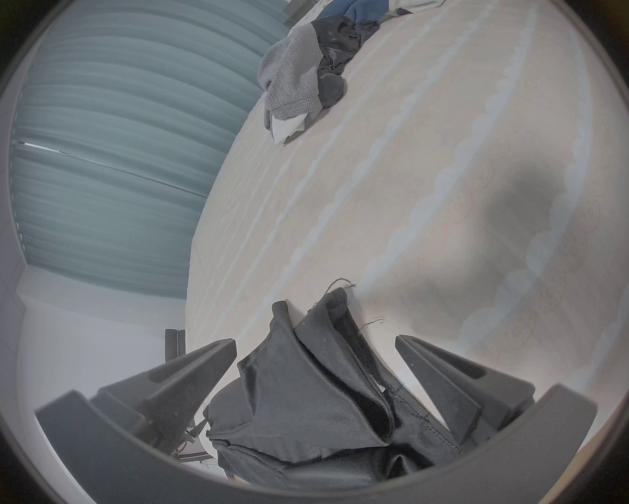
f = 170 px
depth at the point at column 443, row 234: 0.100 m
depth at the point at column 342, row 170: 0.179 m
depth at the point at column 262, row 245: 0.276 m
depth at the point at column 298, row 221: 0.217 m
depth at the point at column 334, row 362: 0.121 m
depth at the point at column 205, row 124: 1.005 m
